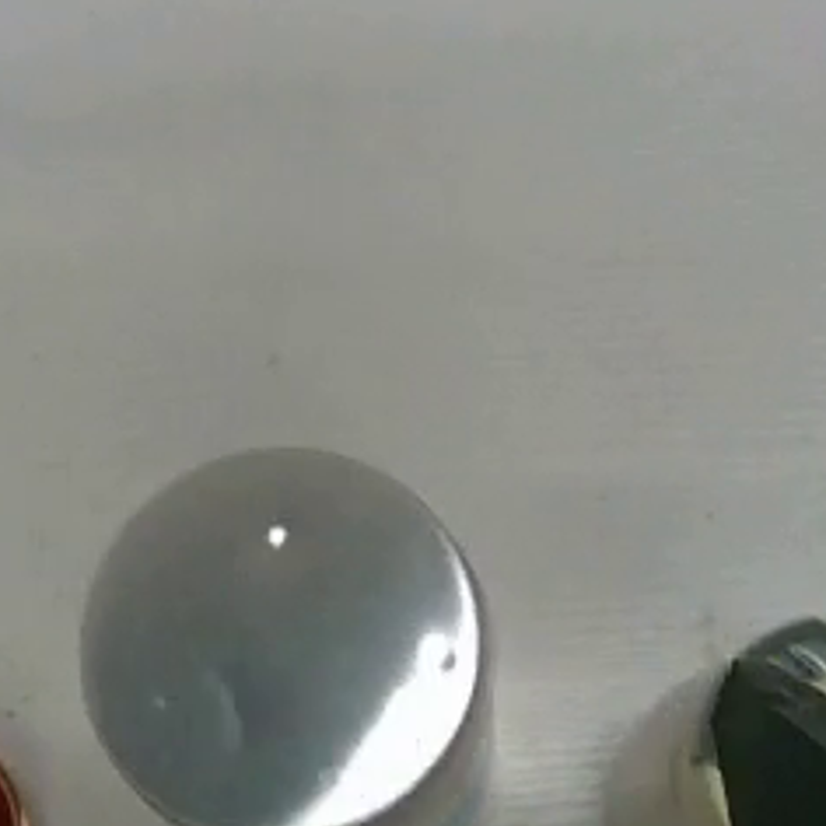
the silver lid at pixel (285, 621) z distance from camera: 0.193 meters.
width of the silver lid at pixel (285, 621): 0.056 meters.
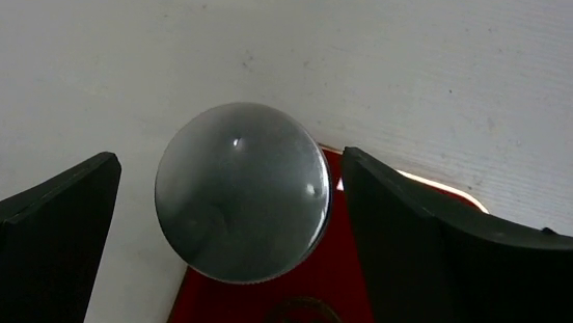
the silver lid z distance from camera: 0.129 meters.
